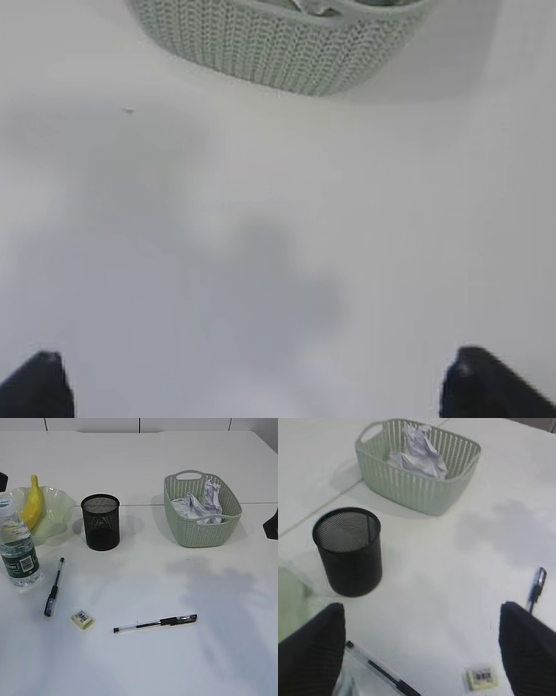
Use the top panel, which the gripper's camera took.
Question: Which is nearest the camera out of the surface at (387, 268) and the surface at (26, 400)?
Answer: Should be the surface at (26, 400).

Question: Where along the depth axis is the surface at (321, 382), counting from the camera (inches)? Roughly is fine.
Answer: Estimated at 13 inches.

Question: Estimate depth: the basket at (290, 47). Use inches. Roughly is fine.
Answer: The camera is 13 inches from the basket at (290, 47).

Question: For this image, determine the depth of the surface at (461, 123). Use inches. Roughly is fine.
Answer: Somewhere near 15 inches.

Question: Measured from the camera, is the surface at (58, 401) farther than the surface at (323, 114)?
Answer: no

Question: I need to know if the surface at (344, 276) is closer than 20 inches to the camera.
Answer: yes

